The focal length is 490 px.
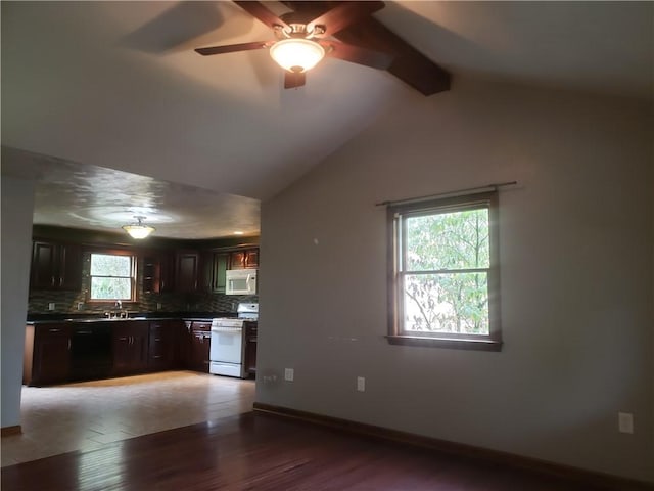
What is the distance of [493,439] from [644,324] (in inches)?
50.8

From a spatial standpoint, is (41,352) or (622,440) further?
(41,352)

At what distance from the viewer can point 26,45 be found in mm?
2645

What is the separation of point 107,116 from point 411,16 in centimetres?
210

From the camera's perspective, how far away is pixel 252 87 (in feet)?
11.3

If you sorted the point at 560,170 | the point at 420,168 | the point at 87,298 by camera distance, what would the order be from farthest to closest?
the point at 87,298, the point at 420,168, the point at 560,170

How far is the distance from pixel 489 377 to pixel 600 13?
242cm

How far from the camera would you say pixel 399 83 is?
4035mm

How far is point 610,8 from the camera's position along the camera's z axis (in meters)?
2.14

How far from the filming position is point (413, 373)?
3.95m

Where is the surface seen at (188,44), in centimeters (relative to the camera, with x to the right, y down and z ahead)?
(-83, -120, 290)

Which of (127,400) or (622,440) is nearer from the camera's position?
(622,440)

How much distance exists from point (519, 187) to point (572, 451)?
1.81 m

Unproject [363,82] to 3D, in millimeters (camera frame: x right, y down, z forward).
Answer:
(283, -1272, 3803)

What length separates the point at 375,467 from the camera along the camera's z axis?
11.0 feet

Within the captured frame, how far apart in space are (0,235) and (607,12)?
4.55 metres

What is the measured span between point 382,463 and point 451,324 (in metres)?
1.16

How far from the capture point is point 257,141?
4102 millimetres

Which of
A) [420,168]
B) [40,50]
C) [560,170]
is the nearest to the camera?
[40,50]

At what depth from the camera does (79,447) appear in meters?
3.75

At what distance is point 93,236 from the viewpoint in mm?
7762

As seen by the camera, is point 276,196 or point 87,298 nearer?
point 276,196

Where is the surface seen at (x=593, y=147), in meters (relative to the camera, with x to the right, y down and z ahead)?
(1.77, -0.65, 3.25)
